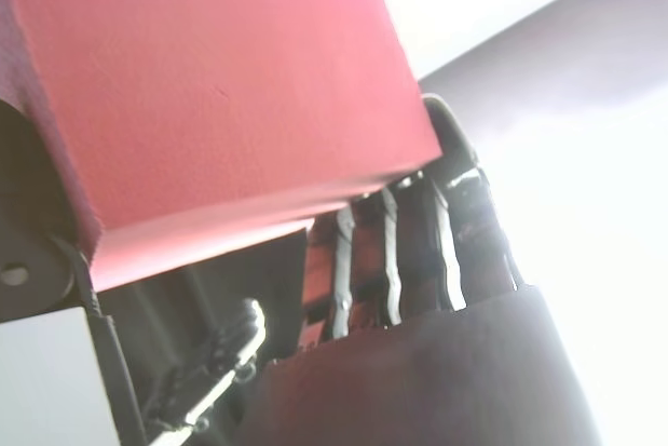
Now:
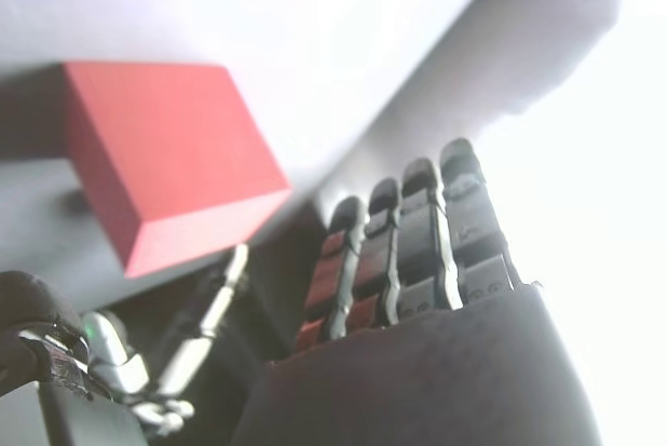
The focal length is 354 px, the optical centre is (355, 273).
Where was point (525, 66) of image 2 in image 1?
[602, 73]
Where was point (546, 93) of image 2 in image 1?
[614, 111]
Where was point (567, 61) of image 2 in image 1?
[650, 81]
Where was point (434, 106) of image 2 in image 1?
[477, 89]
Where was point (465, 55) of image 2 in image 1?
[538, 39]
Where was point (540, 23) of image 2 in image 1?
[638, 29]
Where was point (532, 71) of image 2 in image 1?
[608, 82]
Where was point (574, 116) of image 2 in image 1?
[635, 145]
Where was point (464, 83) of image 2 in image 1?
[524, 72]
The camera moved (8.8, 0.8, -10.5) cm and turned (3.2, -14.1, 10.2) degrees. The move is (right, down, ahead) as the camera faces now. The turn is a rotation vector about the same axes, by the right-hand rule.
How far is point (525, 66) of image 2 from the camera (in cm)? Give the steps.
Match in image 1: (602, 73)
Lens distortion: small
With the camera's turn undone = (602, 73) rotated by (-3.2, 14.1, -10.2) degrees = (697, 2)
Parallax in x = 697 - 525 = 172 px
Pixels from centre = 697 - 355 = 342 px
Depth = (focal length * move right - pixels from centre * move ahead) / parallax = (354 * 8.8 - 342 * (-10.5)) / 172 = (3115.2 - (-3591)) / 172 = 6706.2 / 172 = 39.0 cm
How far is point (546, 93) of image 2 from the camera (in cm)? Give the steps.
Match in image 1: (614, 111)
Lens distortion: small
With the camera's turn undone = (614, 111) rotated by (-3.2, 14.1, -10.2) degrees = (725, 39)
Parallax in x = 725 - 546 = 179 px
Pixels from centre = 725 - 355 = 370 px
Depth = (focal length * move right - pixels from centre * move ahead) / parallax = (354 * 8.8 - 370 * (-10.5)) / 179 = (3115.2 - (-3885)) / 179 = 7000.2 / 179 = 39.1 cm
